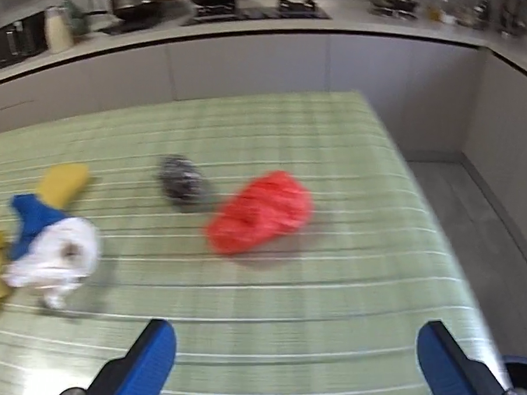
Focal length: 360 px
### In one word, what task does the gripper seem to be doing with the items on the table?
Tidying

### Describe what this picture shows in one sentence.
A gripper reaches over a green striped table in a kitchen, with several crumpled red, dark, white, blue and yellow items lying on it.

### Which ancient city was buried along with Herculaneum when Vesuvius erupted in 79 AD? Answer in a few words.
The Roman city of Pompeii

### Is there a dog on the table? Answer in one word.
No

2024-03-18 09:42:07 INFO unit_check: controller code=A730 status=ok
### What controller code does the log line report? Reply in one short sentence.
The controller code is A730.

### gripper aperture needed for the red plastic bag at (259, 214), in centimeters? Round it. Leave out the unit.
6

